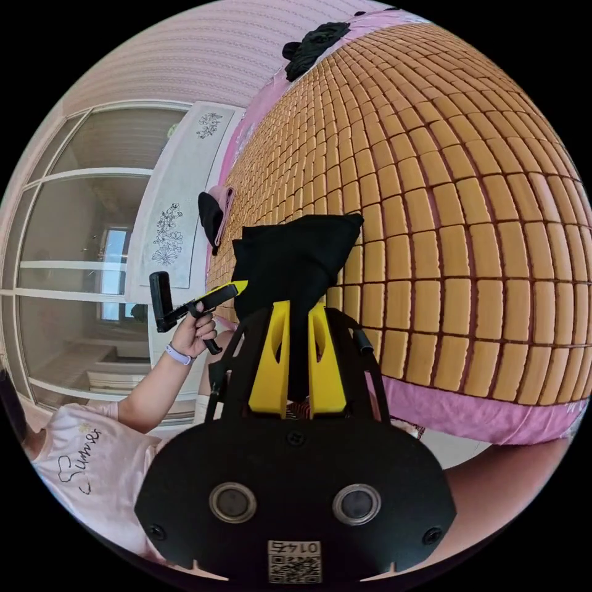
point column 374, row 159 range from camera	13.2 centimeters
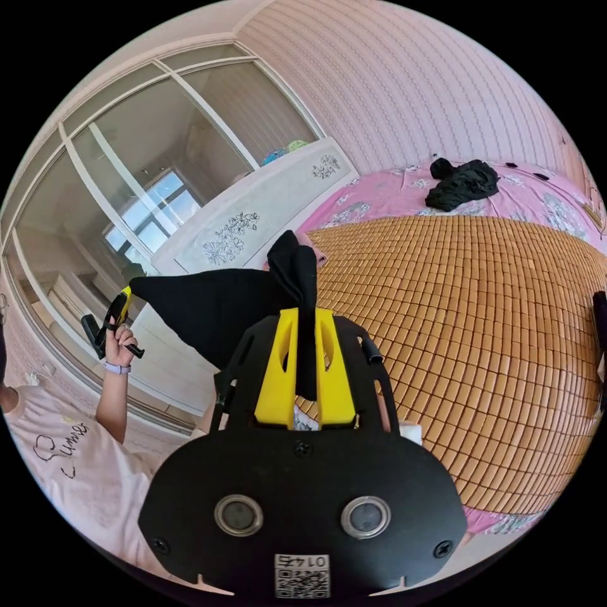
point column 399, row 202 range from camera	71.6 centimeters
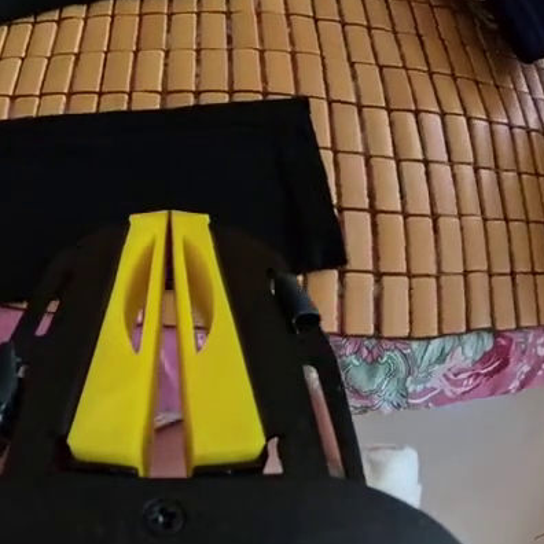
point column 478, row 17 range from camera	28.9 centimeters
